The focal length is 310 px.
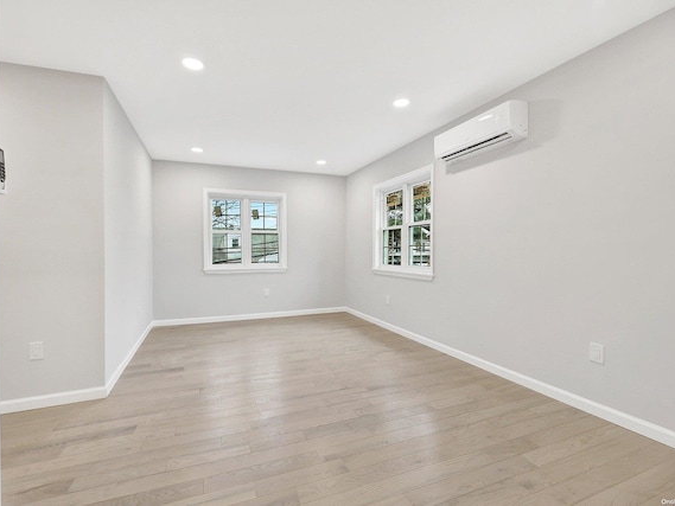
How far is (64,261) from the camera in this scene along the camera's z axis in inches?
86.6

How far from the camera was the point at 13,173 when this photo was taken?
207 centimetres

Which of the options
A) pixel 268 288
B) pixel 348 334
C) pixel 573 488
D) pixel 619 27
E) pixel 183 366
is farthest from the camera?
pixel 268 288

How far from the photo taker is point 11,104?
2085mm

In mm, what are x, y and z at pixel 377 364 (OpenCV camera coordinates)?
(390, 1102, 3090)

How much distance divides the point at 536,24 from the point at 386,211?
302 cm

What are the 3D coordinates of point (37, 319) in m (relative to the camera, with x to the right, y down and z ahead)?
(-2.15, 0.48, 2.14)

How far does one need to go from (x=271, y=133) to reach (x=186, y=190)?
1.96 m

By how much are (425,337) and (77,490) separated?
3258 millimetres

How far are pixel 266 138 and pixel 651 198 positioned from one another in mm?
3427

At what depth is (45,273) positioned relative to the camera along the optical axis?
2.15 meters

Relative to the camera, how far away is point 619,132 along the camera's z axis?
81.6 inches

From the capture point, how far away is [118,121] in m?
2.72

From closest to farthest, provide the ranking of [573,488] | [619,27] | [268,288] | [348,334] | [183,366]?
[573,488] → [619,27] → [183,366] → [348,334] → [268,288]

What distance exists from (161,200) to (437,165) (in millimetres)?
3877

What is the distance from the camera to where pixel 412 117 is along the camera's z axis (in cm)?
325

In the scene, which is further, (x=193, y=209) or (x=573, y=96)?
(x=193, y=209)

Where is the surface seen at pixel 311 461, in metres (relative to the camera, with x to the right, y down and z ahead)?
(-0.14, 1.11, 1.64)

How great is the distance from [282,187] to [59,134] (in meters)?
3.23

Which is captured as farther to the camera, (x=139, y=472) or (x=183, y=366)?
(x=183, y=366)

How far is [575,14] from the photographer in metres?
1.87

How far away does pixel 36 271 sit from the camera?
6.99 feet

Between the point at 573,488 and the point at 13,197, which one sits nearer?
the point at 573,488
